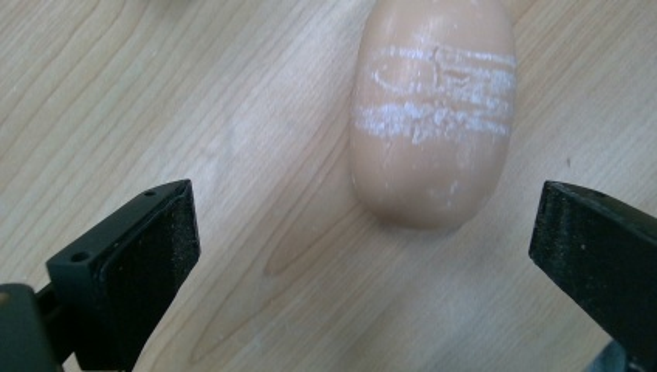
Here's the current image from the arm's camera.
Query: depth from camera for the soap bar near (x=434, y=117)
Use centimeters. Round it. Return JSON.
Result: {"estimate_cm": 11}
Query: Where along the depth axis is the surface at (x=563, y=129), counting from the camera? Use centimeters. Round it. Return JSON.
Result: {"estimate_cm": 14}
Query: Find the depth of the surface at (x=188, y=346). Use centimeters. Round it. Return JSON.
Result: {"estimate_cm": 15}
